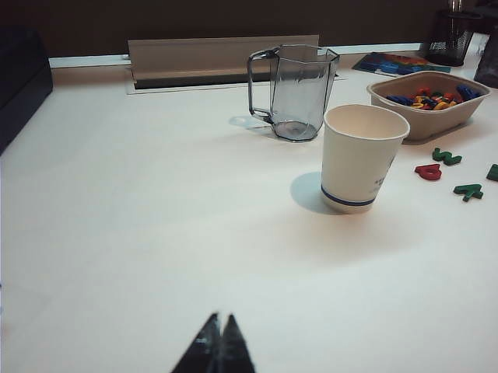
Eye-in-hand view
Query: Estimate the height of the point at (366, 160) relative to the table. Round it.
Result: 6 cm
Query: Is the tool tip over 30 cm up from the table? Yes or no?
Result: No
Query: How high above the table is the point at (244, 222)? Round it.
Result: 0 cm
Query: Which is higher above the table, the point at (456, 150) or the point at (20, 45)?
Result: The point at (20, 45)
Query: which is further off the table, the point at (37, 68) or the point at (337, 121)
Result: The point at (337, 121)
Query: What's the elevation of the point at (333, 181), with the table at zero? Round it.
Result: 3 cm
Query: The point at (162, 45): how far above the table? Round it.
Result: 5 cm
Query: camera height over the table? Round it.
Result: 21 cm
